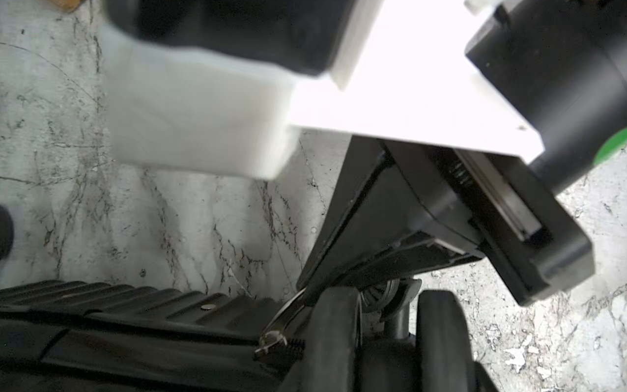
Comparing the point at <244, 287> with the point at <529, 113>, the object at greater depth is the point at <244, 287>.
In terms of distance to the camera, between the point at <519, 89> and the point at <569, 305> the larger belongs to the point at <569, 305>.
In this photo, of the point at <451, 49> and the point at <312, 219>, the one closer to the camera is the point at <451, 49>.
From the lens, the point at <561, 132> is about 7.7 centimetres away.
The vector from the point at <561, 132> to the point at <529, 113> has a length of 1.0 centimetres.
